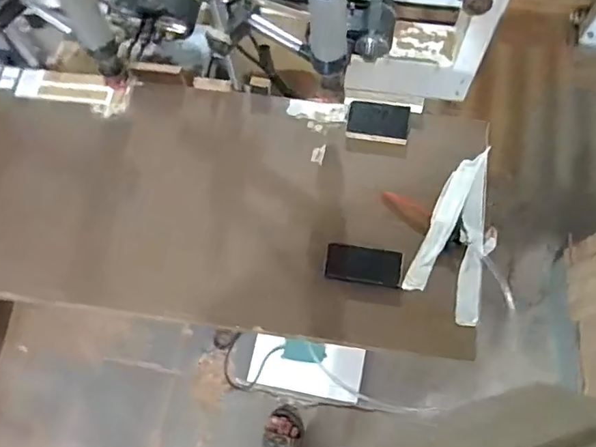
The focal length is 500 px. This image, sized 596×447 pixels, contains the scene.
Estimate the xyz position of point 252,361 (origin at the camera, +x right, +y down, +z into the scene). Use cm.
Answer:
(-13.7, 41.5, 150.7)

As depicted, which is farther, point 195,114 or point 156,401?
point 156,401

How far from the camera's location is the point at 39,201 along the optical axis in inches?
31.24

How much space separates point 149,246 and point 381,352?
3.668 feet

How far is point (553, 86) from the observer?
5.704 ft

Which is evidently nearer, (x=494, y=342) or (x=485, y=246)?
(x=485, y=246)

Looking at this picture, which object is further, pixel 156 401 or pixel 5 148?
pixel 156 401

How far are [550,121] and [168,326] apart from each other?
147.2 centimetres

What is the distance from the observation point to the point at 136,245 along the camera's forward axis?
772mm

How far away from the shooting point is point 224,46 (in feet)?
2.35

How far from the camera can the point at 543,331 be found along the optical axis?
147.5 centimetres

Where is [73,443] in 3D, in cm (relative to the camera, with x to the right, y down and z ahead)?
(-67.1, 65.8, 151.6)

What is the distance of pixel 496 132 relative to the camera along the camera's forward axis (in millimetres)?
1893

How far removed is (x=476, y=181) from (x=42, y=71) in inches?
28.68

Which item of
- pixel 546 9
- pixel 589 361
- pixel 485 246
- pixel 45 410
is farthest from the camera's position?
pixel 546 9

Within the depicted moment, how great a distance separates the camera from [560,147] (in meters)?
1.73

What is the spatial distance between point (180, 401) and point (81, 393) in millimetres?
298

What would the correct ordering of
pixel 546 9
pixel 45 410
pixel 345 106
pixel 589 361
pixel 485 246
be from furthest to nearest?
pixel 546 9 → pixel 45 410 → pixel 589 361 → pixel 345 106 → pixel 485 246

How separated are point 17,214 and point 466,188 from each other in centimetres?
67.6

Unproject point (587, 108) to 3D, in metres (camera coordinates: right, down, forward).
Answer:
(0.969, -0.386, 1.665)

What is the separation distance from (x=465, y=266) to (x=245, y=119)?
0.41m

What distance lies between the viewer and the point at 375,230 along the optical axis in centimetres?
74.3

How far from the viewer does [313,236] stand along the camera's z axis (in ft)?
2.49
